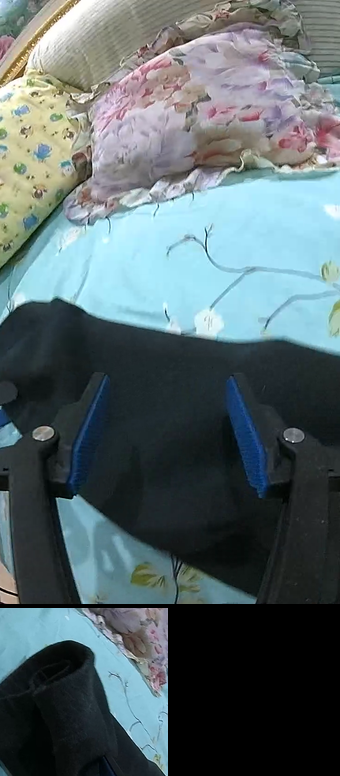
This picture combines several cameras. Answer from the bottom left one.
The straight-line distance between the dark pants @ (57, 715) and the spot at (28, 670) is 0.07 metres.
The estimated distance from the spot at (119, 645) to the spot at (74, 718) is 0.33 metres.
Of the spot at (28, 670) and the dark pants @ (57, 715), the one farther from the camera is the spot at (28, 670).
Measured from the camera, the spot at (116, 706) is 0.28 metres away.
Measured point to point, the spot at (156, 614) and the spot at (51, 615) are 0.30 metres apart.
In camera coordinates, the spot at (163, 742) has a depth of 0.39 metres.
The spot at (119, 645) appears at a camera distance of 0.40 metres.
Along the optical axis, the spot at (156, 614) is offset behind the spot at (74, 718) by 0.31 metres.
